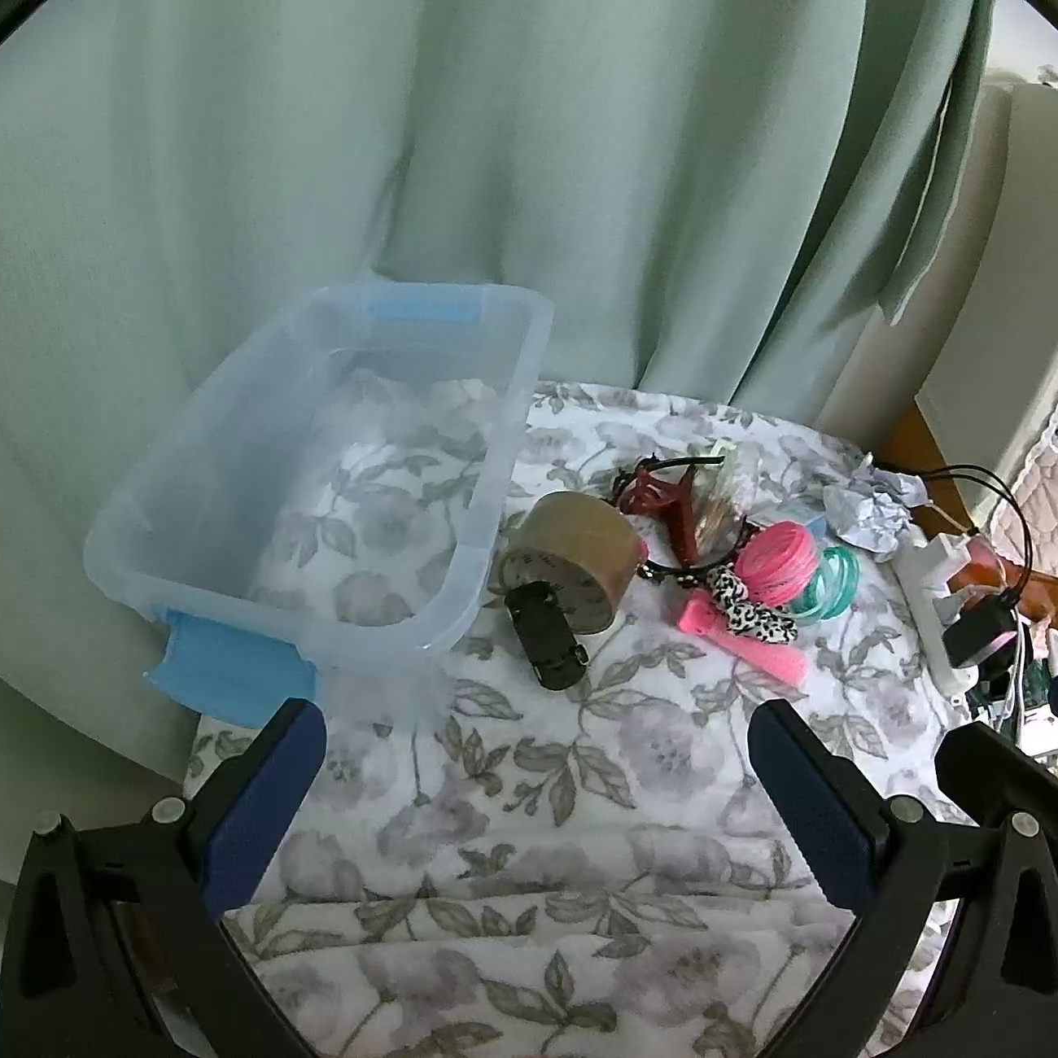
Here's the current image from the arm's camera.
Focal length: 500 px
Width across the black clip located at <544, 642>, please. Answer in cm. Around 3.4 cm.
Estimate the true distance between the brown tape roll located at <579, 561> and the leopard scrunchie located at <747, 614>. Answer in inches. Around 4.8 in.
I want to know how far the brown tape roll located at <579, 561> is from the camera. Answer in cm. Around 29.7 cm.
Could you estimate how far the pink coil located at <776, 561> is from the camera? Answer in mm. Around 316 mm.
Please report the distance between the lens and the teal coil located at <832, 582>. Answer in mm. Around 335 mm.
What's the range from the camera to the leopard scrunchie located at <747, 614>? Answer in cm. Around 31.3 cm.
